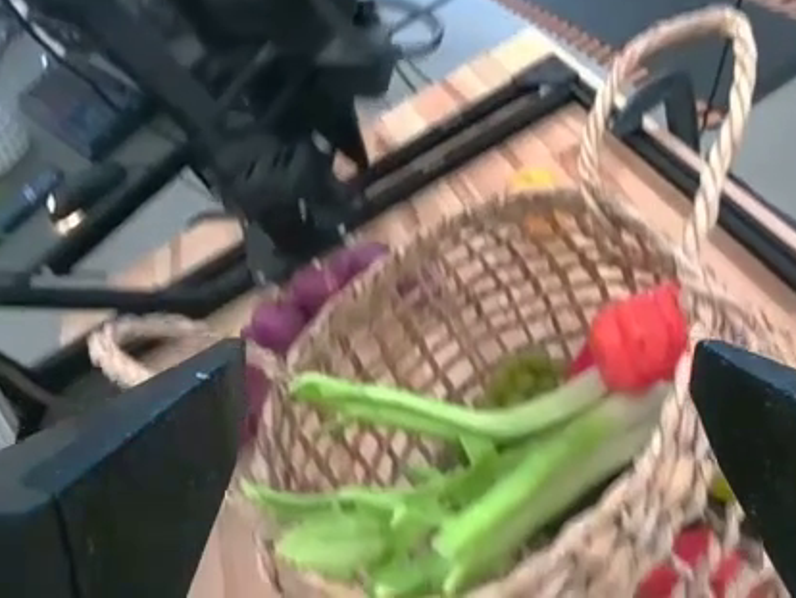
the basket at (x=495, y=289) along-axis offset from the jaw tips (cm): 34.4
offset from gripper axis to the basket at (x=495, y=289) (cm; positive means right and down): [+4.9, +13.7]
